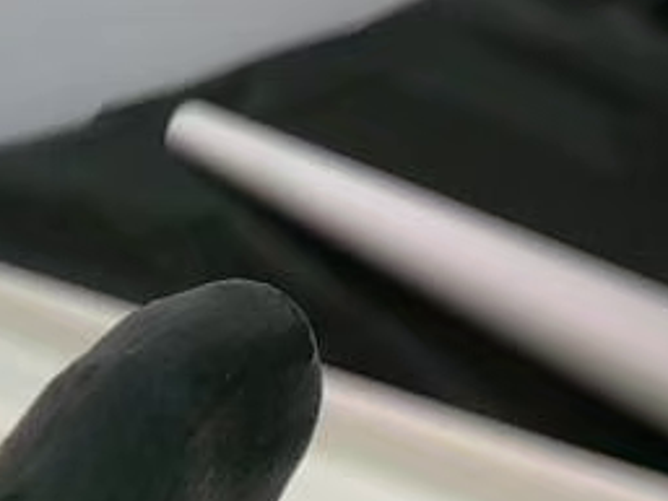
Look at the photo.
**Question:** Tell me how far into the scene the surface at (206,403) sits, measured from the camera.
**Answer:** 3.1 in

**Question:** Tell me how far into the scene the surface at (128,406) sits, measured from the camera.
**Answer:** 2.9 in

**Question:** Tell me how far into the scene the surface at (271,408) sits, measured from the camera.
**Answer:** 3.5 in

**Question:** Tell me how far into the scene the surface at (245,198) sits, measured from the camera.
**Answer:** 15.7 in

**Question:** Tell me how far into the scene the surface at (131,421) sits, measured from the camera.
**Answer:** 2.9 in

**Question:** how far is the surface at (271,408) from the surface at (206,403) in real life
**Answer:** 0.5 in

